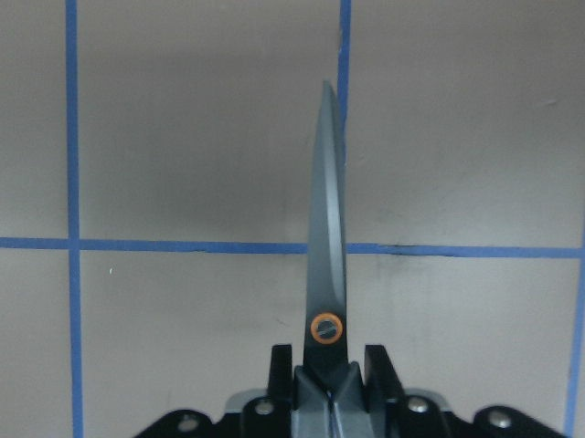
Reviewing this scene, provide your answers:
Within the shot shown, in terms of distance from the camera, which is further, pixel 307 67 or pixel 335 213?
pixel 307 67

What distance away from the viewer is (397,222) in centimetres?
39.2

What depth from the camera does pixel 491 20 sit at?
0.379 metres

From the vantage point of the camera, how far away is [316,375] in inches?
5.78

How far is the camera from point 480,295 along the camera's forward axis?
0.401m

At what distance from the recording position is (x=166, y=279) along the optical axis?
389 mm

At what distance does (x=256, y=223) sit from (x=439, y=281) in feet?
0.591

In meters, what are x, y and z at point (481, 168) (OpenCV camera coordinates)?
(0.171, -0.046, 0.390)

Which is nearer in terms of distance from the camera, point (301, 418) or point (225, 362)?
point (301, 418)

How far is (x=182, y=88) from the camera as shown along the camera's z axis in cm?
37.6

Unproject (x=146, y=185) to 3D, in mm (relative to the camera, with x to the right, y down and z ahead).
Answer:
(-135, -30, 382)

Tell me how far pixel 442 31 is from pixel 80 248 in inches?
15.03

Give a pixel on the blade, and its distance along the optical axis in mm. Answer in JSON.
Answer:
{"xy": [325, 227], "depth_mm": 144}

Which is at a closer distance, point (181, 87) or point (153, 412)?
point (181, 87)

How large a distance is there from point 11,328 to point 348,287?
0.315 metres

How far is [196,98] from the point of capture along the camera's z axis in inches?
14.84

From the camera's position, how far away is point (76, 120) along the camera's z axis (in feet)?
1.232

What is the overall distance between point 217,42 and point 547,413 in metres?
0.473
